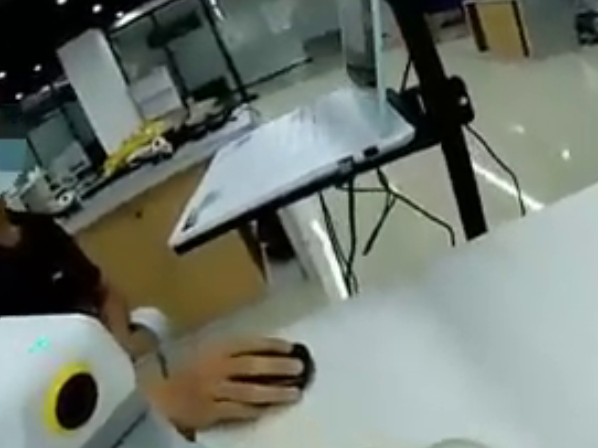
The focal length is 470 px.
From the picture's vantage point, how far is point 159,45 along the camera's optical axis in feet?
17.20

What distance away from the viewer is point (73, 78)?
16.648ft

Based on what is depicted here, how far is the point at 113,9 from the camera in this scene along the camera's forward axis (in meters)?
5.00

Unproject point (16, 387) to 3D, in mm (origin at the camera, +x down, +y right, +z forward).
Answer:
(50, -98, 129)

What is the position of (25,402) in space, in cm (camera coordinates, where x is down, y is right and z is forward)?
(5.5, -9.5, 12.9)

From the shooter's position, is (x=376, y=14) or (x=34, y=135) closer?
(x=376, y=14)

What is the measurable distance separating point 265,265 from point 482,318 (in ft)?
5.95

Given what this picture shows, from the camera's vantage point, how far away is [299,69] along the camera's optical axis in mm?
5530

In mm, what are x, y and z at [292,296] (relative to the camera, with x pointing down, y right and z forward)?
(303, -29, 1916)

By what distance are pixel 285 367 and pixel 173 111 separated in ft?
17.94

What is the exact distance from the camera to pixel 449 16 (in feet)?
17.25

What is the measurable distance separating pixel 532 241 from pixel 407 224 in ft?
5.50

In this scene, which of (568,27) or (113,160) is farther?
(568,27)

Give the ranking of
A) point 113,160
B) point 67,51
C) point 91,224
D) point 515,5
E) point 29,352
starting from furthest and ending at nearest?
point 67,51
point 515,5
point 113,160
point 91,224
point 29,352

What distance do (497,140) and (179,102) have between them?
402.3 cm

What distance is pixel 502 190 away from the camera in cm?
207.3

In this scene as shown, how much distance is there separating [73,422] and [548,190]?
2.15m

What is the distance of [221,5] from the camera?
5.16 m

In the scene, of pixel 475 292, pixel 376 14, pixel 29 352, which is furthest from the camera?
pixel 475 292

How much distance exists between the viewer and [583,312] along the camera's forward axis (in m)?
0.35

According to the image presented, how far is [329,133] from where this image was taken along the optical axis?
53.1 centimetres

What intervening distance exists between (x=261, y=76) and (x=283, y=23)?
0.72m

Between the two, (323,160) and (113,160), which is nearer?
(323,160)
